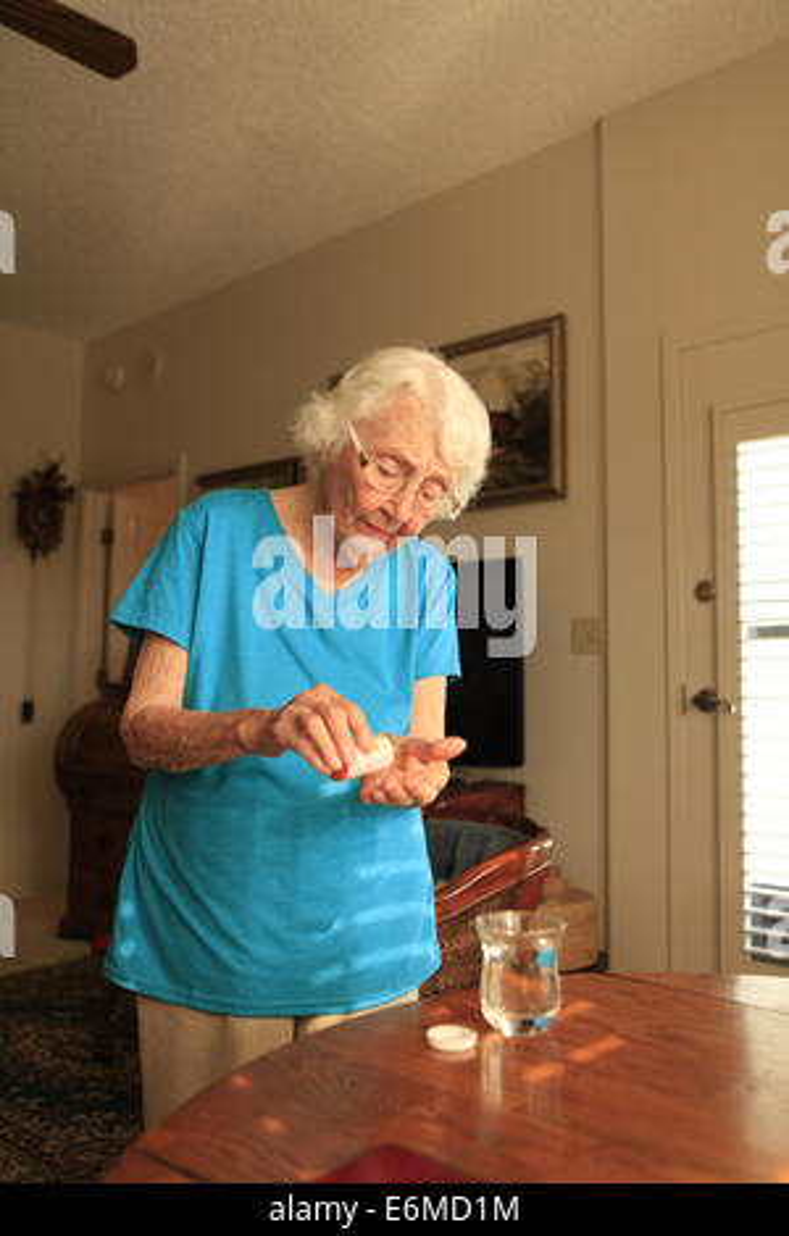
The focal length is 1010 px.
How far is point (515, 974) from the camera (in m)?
0.948
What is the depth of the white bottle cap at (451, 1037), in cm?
92.7
